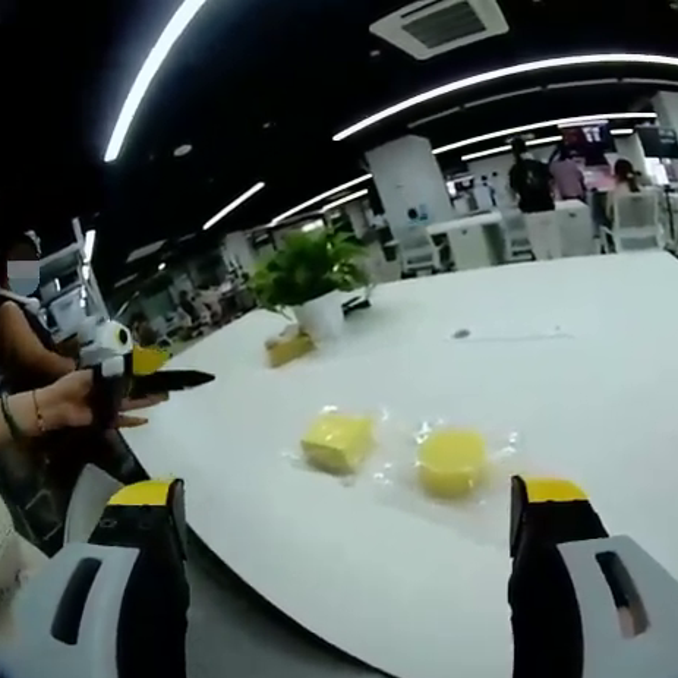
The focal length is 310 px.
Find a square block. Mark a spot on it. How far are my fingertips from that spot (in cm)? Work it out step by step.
Where the fingertips would meet: at (372, 472), depth ≈ 12.8 cm
Square block: at (337, 438), depth ≈ 40.1 cm
Ahead = object depth − fingertip depth = 40.1 − 12.8 = 27.3 cm
Right of the fingertips ≈ -2.3 cm
Down from the fingertips ≈ 6.8 cm
Distance = √(ahead² + right² + down²) = √(27.3² + (-2.3)² + 6.8²) = 28.2 cm
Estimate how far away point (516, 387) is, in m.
0.413
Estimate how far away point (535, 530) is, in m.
0.069
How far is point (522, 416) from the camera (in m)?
0.355
